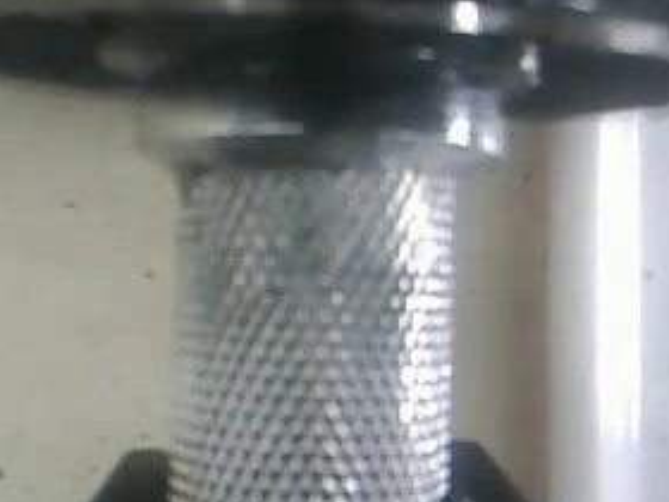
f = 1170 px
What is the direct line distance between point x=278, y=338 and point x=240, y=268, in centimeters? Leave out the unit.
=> 0.6
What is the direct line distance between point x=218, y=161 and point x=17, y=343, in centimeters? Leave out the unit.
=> 6.3
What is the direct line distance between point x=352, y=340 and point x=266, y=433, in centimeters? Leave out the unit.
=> 1.0
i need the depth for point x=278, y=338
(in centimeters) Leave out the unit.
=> 9.3
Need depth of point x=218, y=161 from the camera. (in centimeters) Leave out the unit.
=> 9.2
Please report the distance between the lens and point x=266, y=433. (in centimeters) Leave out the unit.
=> 9.3
